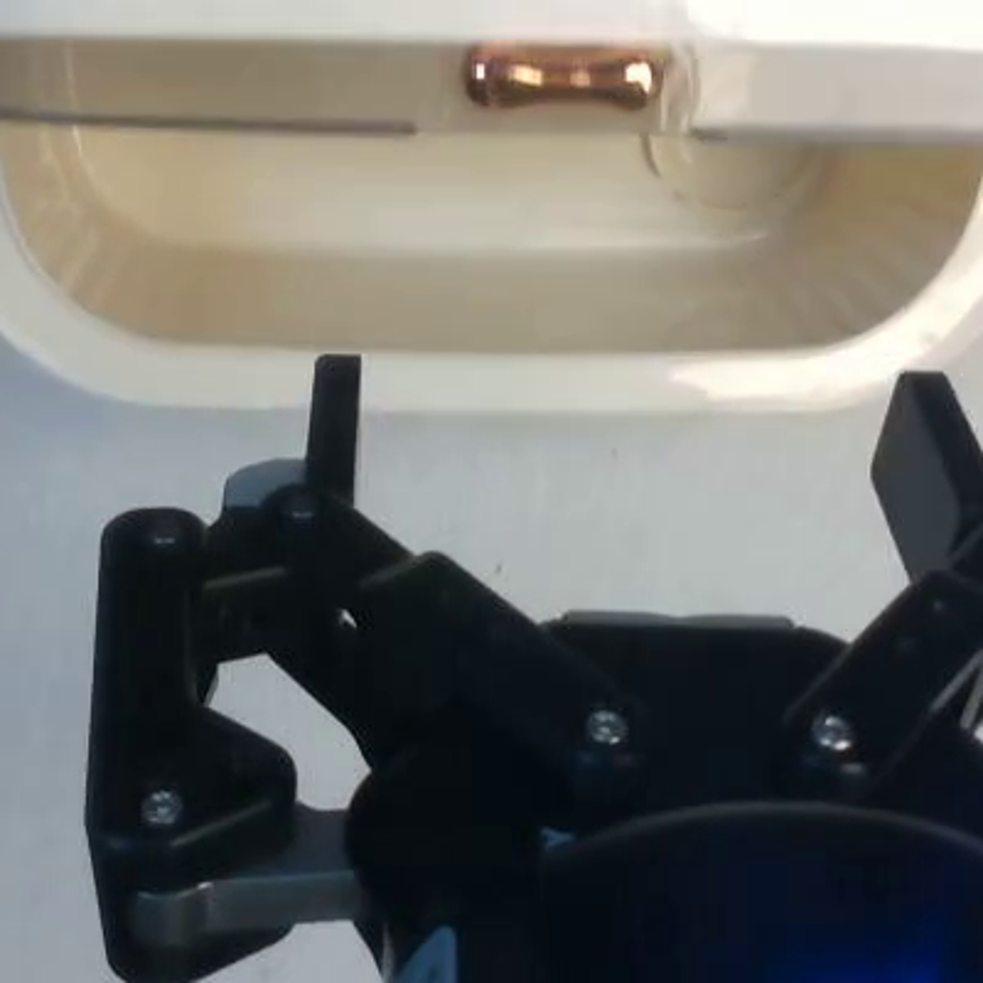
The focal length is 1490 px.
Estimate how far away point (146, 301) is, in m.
0.522
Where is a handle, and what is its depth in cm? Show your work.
Position in the image: (559, 77)
Edges: (465, 75), (659, 78)
Span in pixels = sqrt((659 - 465)^2 + (78 - 75)^2) = 194 px
Actual span ≈ 4.3 cm
Distance from the camera = focal length * actual span / span in pixels = 1490 * 4.3 / 194 = 33.0 cm
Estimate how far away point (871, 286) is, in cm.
51.4
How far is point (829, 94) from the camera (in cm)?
34.0
